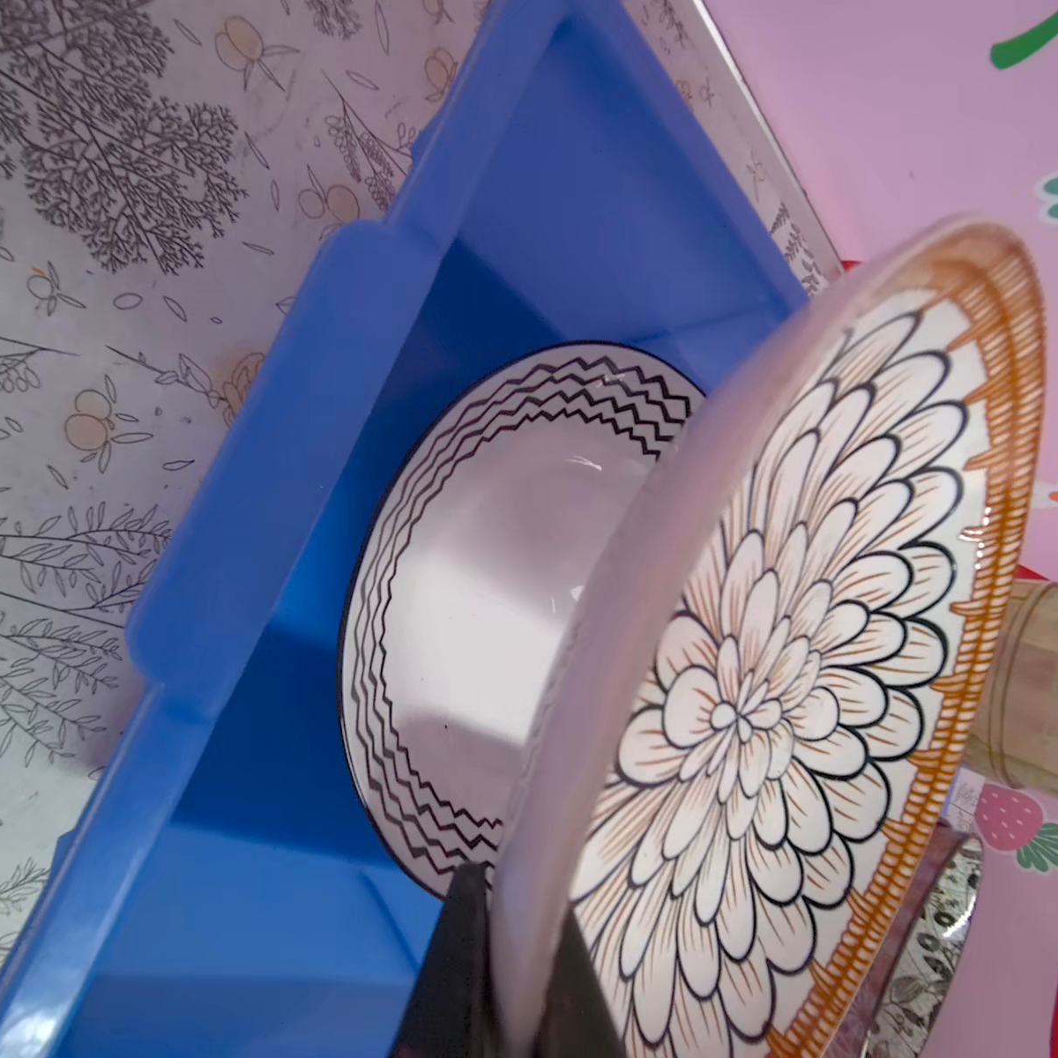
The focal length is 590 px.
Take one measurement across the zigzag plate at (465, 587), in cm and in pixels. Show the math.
Actual span ≈ 16.7 cm
Opposite edges: (373, 823), (592, 342)
Span in the image = √((592 − 373)² + (823 − 342)²) = 529 px
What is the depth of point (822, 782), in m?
0.20
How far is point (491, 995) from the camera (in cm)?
6.8
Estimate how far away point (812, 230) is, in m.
0.36
